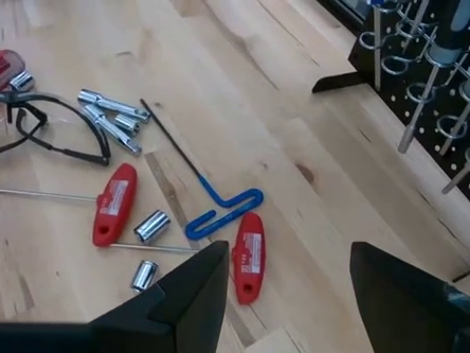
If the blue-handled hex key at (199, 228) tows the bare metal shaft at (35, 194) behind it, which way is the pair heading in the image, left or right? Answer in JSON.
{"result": "right"}
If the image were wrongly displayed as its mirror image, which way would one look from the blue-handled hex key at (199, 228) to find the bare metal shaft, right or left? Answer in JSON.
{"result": "right"}
